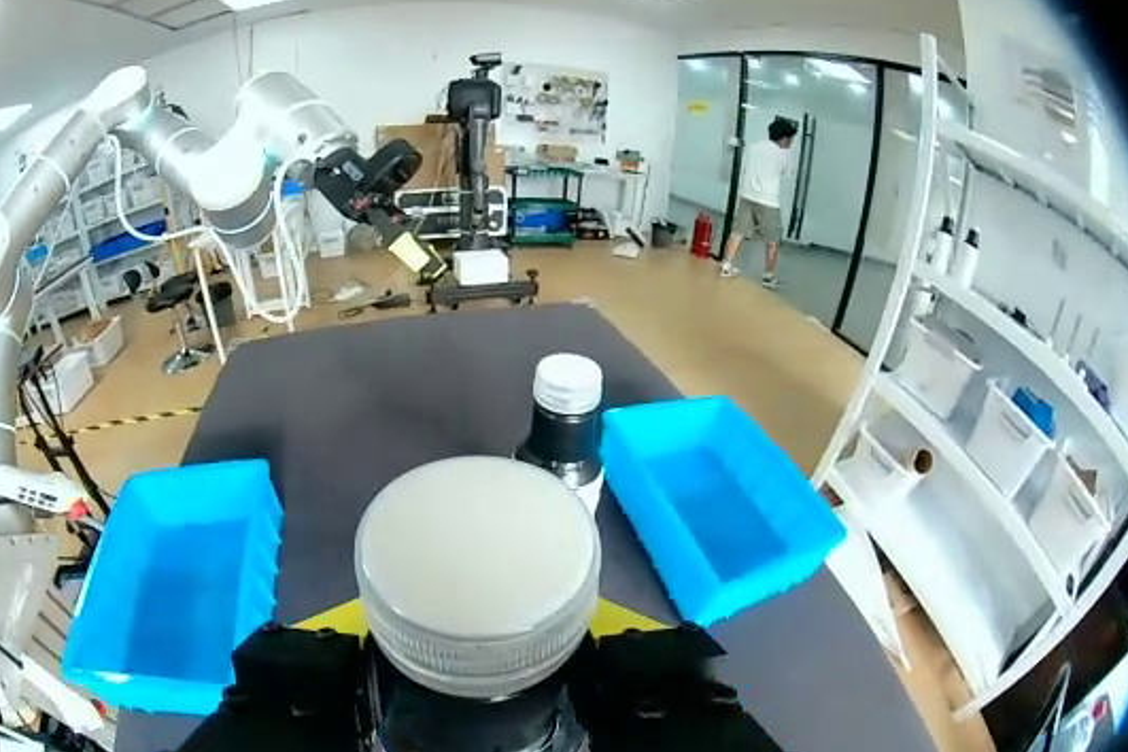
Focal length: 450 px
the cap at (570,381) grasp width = 3.9 centimeters
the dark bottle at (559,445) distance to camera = 27.2 centimeters
